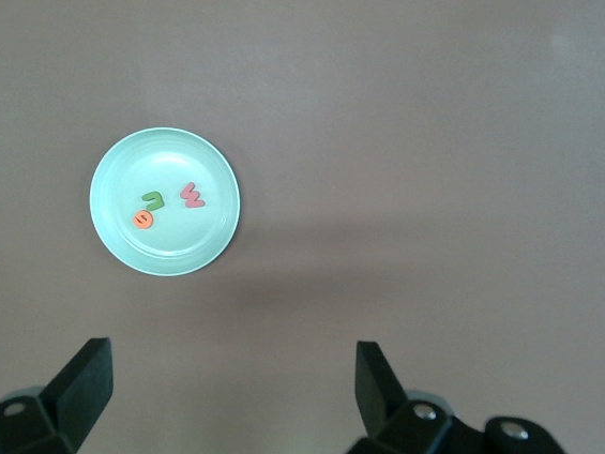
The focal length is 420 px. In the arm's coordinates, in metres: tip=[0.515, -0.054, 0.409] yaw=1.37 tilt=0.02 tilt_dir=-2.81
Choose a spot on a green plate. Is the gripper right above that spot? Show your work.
Green plate: pixel (161, 160)
Going straight down, the gripper lands at: (256, 211)
Gap right in the picture ≈ -0.129 m
Gap up in the picture ≈ 0.073 m
Picture right, in the arm's axes = (cos(yaw), sin(yaw)) = (cos(1.37), sin(1.37)) = (0.199, 0.980)
Picture up, in the arm's axes = (-sin(yaw), cos(yaw)) = (-0.980, 0.199)
Move = gap right × picture right + gap up × picture up = -0.129 × (0.199, 0.980) + 0.073 × (-0.980, 0.199) = (-0.097, -0.112) m
New position = tip + move = (0.515, -0.054) + (-0.097, -0.112) = (0.418, -0.166) m
Distance to move = √((-0.097)² + (-0.112)²) = 0.148 m
Lined up (within 0.02 m)? 0.148 ≥ 0.02, so no
